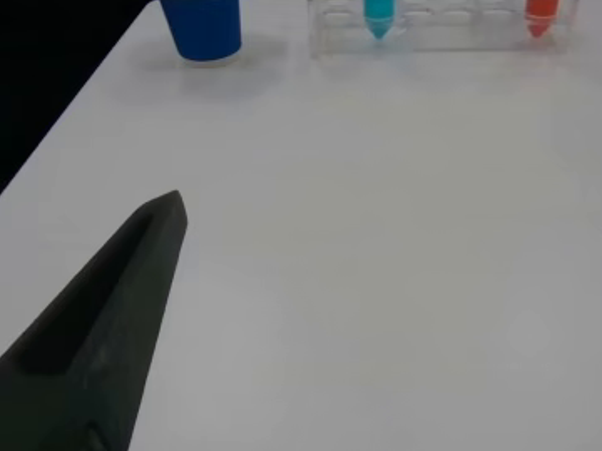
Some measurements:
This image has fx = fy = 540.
**Question:** Along the viewing direction, how far away is the spot at pixel x=176, y=4 in cm?
**Answer:** About 45.6cm

**Question:** Please tell me the depth of the spot at pixel x=330, y=348 as seen from the camera. I need it in cm.
**Answer:** About 26.7cm

**Question:** Now find how far the spot at pixel x=330, y=348 is from the spot at pixel x=251, y=29. I need it in cm.
**Answer:** About 39.3cm

**Question:** Okay, the spot at pixel x=383, y=380 versus the spot at pixel x=208, y=254: which one's closer to the camera?
**Answer:** The spot at pixel x=383, y=380

**Question:** From the camera's point of view, is the spot at pixel x=251, y=29 more than 80cm away?
**Answer:** No

**Question:** Along the optical axis, what's the offset from the spot at pixel x=550, y=405 to the spot at pixel x=49, y=286 in cm?
**Answer:** About 8.3cm

